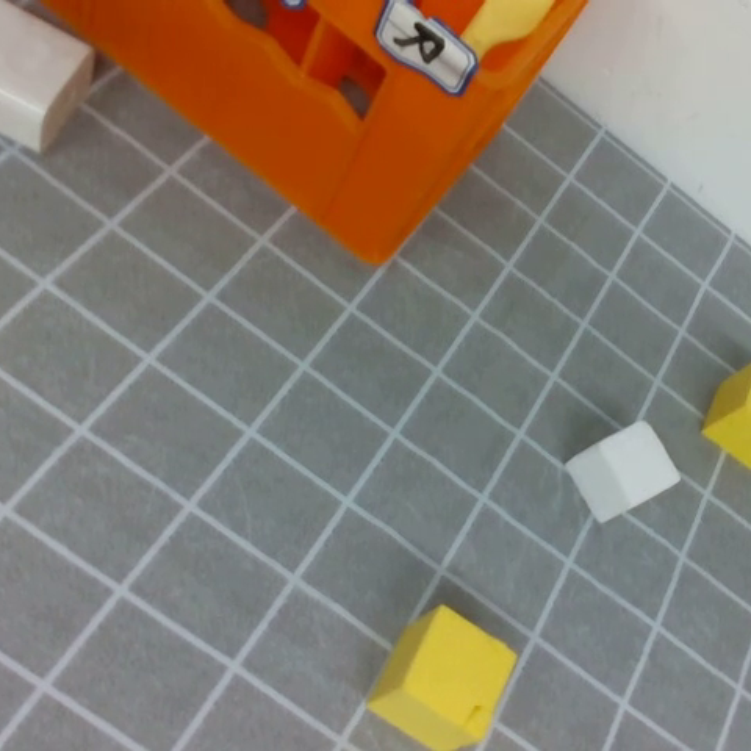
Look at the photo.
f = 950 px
Q1. If a line-scan sensor read this frame column by column starting from the right edge, which would it capture first, the yellow cube at pixel (443, 681) or the white cube at pixel (625, 470)?
A1. the white cube

Q2. One person says the white cube at pixel (625, 470) is left of the yellow cube at pixel (443, 681) in the camera view; another says right. Which word did the mistaken person use: right or left?
A2. left

Q3. If a printer prints this photo starting from its top edge, which of the white cube at pixel (625, 470) or the yellow cube at pixel (443, 681) gets printed first?
A3. the white cube

